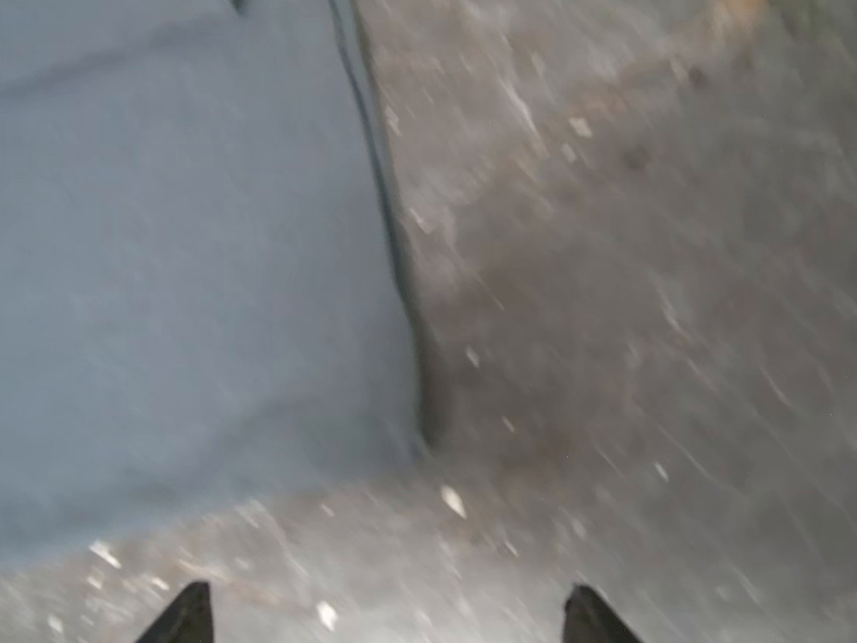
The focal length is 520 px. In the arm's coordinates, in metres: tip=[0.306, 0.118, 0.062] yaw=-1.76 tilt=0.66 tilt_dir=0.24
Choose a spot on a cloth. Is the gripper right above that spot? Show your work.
Cloth: pixel (43, 302)
Where the gripper would land: (446, 528)
Gap right in the picture ≈ -0.148 m
Gap up in the picture ≈ 0.066 m
Picture right, in the arm's axes = (cos(yaw), sin(yaw)) = (cos(-1.76), sin(-1.76)) = (-0.188, -0.982)
Picture up, in the arm's axes = (-sin(yaw), cos(yaw)) = (0.982, -0.188)
Move = gap right × picture right + gap up × picture up = -0.148 × (-0.188, -0.982) + 0.066 × (0.982, -0.188) = (0.093, 0.133) m
New position = tip + move = (0.306, 0.118) + (0.093, 0.133) = (0.399, 0.251) m
Distance to move = √(0.093² + 0.133²) = 0.162 m
Lined up (within 0.02 m)? 0.162 ≥ 0.02, so no
